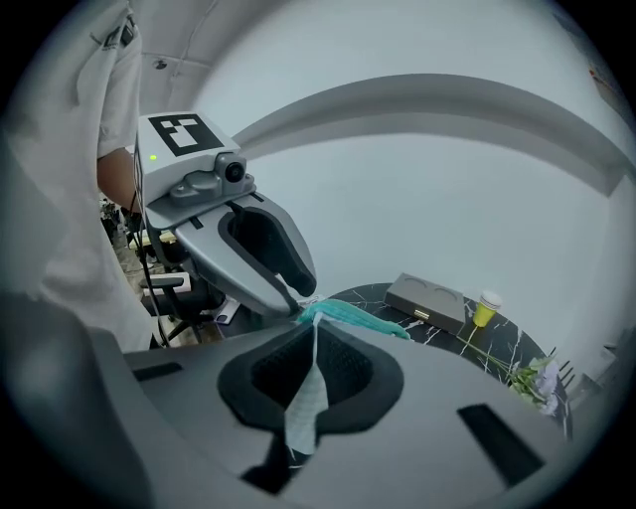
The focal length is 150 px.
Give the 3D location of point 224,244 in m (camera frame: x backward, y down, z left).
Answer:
(-0.092, -0.004, 0.064)

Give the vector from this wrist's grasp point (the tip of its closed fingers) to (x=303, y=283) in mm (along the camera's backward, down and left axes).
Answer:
(-17, -25, 5)

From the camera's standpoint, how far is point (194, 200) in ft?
0.29

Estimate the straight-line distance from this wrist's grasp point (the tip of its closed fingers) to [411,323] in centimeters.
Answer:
39.2

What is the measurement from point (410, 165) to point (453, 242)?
0.33 m

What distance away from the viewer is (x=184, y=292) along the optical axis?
78.2 cm

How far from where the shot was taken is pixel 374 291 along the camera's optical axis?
1.658 feet

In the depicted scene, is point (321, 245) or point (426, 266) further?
point (321, 245)

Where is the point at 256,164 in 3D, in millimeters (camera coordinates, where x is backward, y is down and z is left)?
(-958, -625, 444)

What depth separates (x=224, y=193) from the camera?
111 millimetres

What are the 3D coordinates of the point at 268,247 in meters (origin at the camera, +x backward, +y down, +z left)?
(-0.140, -0.003, 0.047)

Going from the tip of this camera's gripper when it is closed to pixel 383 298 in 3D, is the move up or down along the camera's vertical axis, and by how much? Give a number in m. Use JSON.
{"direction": "down", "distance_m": 0.108}

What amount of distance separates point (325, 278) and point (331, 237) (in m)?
0.24

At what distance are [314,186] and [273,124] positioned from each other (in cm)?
49.0

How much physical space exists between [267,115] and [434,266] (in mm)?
1077

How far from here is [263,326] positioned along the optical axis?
59.7cm

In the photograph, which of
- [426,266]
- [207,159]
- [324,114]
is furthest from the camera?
[324,114]

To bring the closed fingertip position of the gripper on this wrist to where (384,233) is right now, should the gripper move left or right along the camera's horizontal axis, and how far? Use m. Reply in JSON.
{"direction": "right", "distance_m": 0.285}

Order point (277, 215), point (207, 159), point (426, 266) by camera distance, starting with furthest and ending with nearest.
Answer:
point (426, 266), point (277, 215), point (207, 159)

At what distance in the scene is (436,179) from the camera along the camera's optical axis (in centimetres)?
43.7

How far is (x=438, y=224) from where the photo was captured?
470 millimetres

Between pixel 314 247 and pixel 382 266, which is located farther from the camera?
pixel 314 247

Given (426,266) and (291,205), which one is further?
(291,205)

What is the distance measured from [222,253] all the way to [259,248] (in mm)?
56

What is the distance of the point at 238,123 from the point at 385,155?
0.97m

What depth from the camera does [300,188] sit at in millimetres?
788

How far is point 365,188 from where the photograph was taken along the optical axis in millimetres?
600
